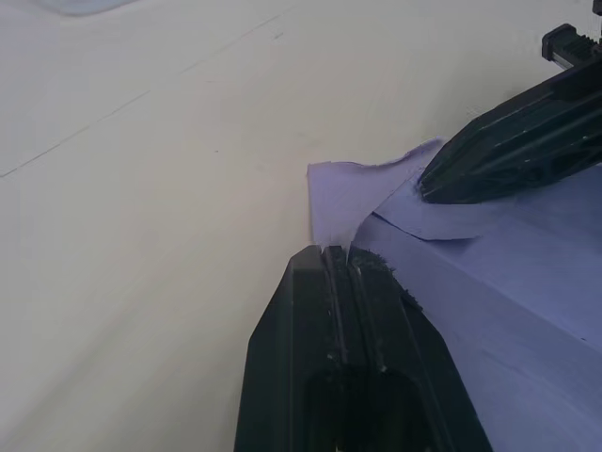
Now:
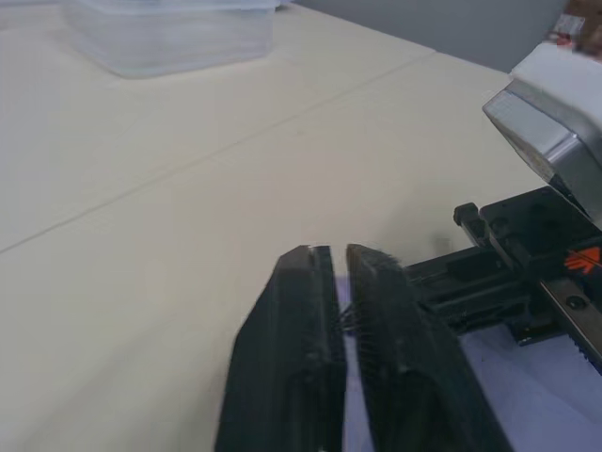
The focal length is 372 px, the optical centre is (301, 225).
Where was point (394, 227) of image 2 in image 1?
[440, 111]
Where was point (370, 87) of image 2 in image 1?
out of view
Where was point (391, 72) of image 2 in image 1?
out of view
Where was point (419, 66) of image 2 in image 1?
out of view
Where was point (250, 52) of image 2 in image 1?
out of view
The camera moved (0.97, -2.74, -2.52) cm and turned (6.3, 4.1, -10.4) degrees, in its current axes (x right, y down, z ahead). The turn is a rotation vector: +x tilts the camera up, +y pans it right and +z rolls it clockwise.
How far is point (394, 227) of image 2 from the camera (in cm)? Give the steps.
Same point in image 1: (440, 111)
Lens distortion: small
Corrected for the turn = (440, 111) rotated by (-6.3, -4.1, 10.4) degrees = (421, 180)
Shift in y = 180 - 227 = -47 px
Pixels from centre = 180 - 225 = -45 px
Depth = (focal length × move down - pixels from centre × move ahead) / shift = (372 × (-2.74) - (-45) × (-2.52)) / (-47) = (-1019.28 - 113.4) / (-47) = -1132.68 / (-47) = 24.1 cm
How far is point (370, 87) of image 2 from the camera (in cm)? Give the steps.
Same point in image 1: out of view, so can't triangulate
Depth ≈ 42.8 cm
